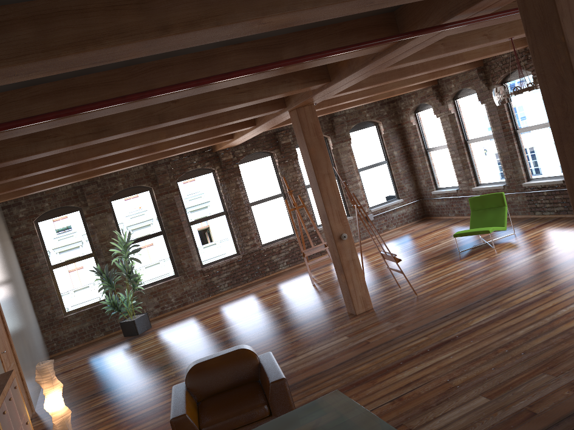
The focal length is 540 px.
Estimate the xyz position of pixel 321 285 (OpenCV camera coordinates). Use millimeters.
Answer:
(637, 1324, 10167)

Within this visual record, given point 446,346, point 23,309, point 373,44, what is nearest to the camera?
point 373,44

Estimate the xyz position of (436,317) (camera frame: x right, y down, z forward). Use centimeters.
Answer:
(186, 128, 680)

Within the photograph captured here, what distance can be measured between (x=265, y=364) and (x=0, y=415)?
228 centimetres

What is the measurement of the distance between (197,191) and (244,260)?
1889 millimetres

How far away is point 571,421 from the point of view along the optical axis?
13.1 ft

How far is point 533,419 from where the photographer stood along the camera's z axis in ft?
13.6

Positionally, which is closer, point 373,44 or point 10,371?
point 373,44

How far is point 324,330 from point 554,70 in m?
4.91

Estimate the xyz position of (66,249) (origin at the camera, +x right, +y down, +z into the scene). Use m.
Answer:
(-4.57, 0.71, 11.11)

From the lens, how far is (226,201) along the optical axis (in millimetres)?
12169

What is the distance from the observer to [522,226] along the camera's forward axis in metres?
10.1

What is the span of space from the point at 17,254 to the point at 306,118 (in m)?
6.75

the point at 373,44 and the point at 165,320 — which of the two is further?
the point at 165,320

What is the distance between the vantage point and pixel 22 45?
2.34 metres

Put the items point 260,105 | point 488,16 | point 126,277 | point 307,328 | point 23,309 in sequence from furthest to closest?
point 126,277 → point 23,309 → point 307,328 → point 260,105 → point 488,16

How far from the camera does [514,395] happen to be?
179 inches

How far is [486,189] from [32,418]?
30.9 ft

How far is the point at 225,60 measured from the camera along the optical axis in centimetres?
416

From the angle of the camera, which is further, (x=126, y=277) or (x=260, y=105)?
(x=126, y=277)

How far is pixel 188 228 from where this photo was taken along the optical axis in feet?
39.0

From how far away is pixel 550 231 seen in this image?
30.2 feet

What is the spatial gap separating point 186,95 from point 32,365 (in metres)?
6.44
